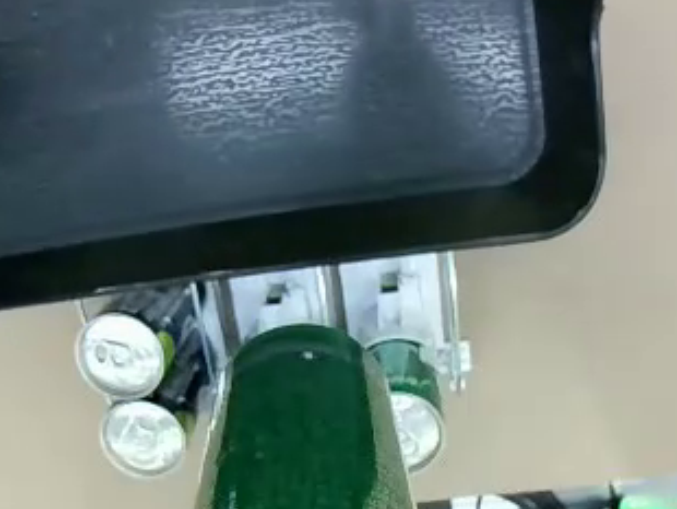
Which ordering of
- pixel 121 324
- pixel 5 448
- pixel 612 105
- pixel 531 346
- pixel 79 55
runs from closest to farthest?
pixel 79 55 < pixel 121 324 < pixel 612 105 < pixel 531 346 < pixel 5 448

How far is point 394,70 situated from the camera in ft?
1.058

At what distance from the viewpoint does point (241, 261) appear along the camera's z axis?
33.2 cm

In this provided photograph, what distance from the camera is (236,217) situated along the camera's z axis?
34.6cm

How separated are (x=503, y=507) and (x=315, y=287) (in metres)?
0.370

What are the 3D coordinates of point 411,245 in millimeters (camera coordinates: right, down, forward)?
(30, -4, 325)

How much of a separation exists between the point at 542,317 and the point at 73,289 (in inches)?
12.75

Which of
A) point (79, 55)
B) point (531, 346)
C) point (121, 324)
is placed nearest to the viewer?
point (79, 55)

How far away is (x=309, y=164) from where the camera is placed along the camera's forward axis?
33.7 cm

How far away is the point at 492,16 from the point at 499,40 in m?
0.010

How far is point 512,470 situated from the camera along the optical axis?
0.572 m

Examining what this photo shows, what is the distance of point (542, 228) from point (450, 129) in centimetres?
5.6

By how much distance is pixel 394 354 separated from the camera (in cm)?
44.7

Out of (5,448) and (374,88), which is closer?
(374,88)

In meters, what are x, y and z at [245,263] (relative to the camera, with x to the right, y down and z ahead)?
(-0.039, 0.003, 0.332)

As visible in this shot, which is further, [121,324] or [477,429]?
[477,429]

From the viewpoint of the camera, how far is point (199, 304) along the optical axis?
467 mm

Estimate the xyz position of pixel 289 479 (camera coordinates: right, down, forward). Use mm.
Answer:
(-9, 39, 134)

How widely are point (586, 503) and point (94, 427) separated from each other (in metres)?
0.480

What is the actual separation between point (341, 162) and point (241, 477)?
0.702ft

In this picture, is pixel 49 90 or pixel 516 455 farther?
pixel 516 455

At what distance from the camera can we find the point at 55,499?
608mm

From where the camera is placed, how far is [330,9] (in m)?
0.314
